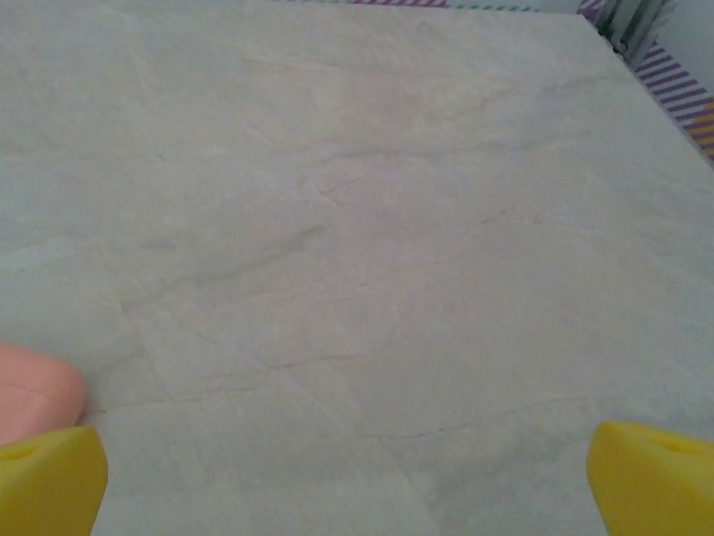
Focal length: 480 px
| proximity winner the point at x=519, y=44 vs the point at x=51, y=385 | The point at x=51, y=385 |
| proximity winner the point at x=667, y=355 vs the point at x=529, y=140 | The point at x=667, y=355 |
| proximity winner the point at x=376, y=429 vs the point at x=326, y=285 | The point at x=376, y=429 |
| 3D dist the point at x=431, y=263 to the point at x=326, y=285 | 5.1 cm |
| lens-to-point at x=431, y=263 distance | 22.7 cm |
